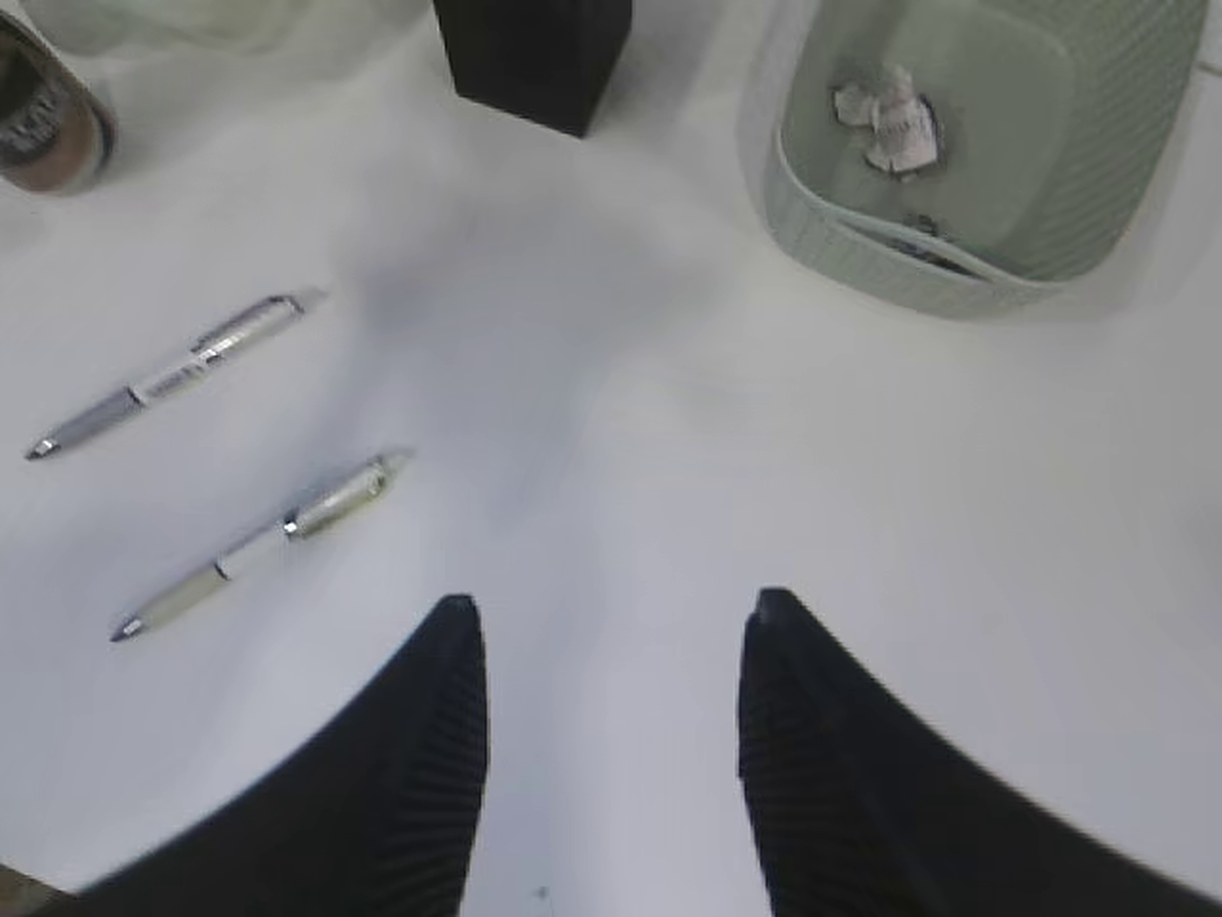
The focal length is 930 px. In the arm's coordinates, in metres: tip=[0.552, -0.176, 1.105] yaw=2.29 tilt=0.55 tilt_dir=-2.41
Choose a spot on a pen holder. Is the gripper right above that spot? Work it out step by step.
Pen holder: at (531, 58)
Going straight down, the gripper lands at: (600, 562)
Offset right in the image: about -0.029 m
Offset up in the image: about 0.227 m
Image right, in the arm's axes = (cos(yaw), sin(yaw)) = (cos(2.29), sin(2.29)) = (-0.659, 0.752)
Image up, in the arm's axes = (-sin(yaw), cos(yaw)) = (-0.752, -0.659)
Move = offset right * image right + offset up * image up = -0.029 * (-0.659, 0.752) + 0.227 * (-0.752, -0.659) = (-0.152, -0.171) m
New position = tip + move = (0.552, -0.176) + (-0.152, -0.171) = (0.400, -0.347) m
Length of the move = sqrt((-0.152)^2 + (-0.171)^2) = 0.229 m
Lined up (within 0.02 m)? 0.229 >= 0.02, so no
